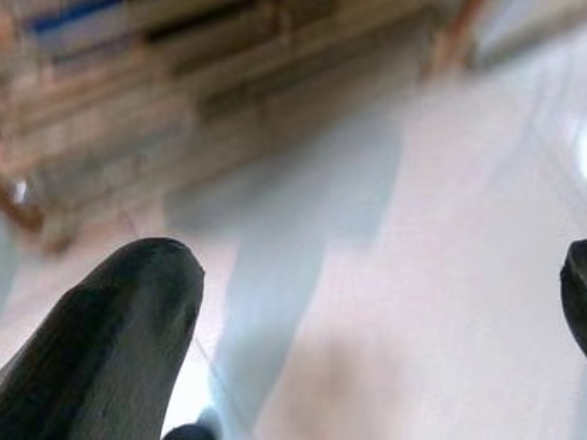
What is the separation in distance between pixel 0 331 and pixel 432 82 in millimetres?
640

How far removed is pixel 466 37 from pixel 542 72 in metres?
0.161

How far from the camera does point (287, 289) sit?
71.3 cm

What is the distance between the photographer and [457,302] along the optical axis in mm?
729

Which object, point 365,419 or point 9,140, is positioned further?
point 365,419

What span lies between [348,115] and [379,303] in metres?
0.268

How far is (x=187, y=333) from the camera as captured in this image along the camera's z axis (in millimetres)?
101

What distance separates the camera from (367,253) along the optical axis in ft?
2.424

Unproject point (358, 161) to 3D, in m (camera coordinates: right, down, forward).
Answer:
(0.090, -0.080, 0.782)

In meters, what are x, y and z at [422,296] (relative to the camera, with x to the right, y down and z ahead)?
(0.166, 0.098, 0.727)

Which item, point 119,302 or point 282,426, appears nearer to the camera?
point 119,302

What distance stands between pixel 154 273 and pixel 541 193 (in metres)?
0.797

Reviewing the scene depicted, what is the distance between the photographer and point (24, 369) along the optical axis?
6.5 cm

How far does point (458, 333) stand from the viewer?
0.718m

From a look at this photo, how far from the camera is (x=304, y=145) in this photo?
0.788 meters

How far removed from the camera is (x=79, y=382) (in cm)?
6.4

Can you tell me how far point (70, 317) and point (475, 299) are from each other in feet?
2.360

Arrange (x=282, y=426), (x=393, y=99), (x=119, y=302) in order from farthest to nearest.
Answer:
(x=393, y=99), (x=282, y=426), (x=119, y=302)

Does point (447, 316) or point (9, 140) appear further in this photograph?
point (447, 316)

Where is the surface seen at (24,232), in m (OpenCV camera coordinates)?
(-0.281, 0.013, 0.618)

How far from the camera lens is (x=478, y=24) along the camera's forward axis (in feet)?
2.411

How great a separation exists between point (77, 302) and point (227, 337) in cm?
62.7

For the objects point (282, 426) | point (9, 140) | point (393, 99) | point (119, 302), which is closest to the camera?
point (119, 302)
